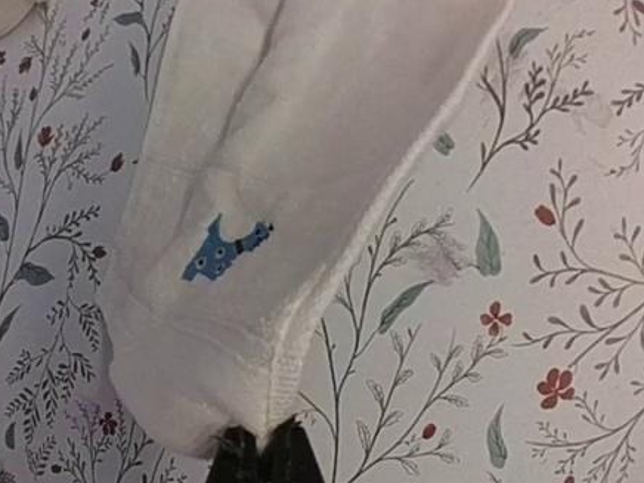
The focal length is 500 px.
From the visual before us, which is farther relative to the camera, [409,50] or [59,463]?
[59,463]

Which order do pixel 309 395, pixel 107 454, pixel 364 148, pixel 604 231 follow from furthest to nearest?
pixel 107 454 > pixel 309 395 > pixel 604 231 > pixel 364 148

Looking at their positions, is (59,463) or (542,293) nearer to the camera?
(542,293)

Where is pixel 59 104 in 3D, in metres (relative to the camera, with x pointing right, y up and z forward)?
(-0.184, 0.095, 0.312)

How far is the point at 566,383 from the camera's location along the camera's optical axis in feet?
0.713

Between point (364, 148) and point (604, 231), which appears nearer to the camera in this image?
point (364, 148)

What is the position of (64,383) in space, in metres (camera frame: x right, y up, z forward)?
(-0.163, -0.095, 0.288)

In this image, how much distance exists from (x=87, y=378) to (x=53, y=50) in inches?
9.44

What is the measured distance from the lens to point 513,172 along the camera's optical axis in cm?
23.3

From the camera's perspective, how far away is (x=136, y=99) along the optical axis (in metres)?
0.293

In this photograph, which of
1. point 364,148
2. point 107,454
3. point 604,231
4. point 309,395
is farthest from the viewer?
point 107,454

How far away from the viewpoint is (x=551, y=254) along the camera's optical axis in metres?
0.225

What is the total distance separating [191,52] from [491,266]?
0.641 feet

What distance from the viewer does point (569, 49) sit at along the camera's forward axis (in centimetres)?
23.0

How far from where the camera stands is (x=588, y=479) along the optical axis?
0.208 metres

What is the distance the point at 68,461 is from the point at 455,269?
26.7cm

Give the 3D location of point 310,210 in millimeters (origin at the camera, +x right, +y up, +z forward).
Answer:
(-4, 12, 198)

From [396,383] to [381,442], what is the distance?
31 mm

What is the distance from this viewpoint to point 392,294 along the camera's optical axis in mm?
243

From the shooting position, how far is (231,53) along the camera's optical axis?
254mm

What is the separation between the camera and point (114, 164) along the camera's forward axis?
11.53 inches

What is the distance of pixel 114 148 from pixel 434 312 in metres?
0.214

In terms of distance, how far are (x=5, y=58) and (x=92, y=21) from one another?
9.8cm
